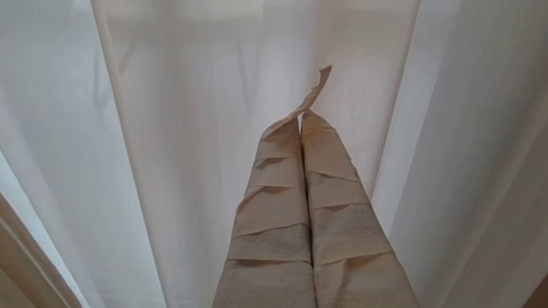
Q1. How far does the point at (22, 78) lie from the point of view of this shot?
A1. Maybe 24.9 in.

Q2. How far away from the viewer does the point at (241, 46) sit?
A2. 23.8 in.

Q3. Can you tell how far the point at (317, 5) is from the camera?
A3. About 22.1 in from the camera.

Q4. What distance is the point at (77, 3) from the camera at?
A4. That's 21.9 in.

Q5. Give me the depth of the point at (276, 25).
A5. Its depth is about 23.0 in.

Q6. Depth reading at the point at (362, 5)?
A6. The point at (362, 5) sits about 22.0 in away.

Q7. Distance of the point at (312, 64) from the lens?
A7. Looks like 24.3 in.

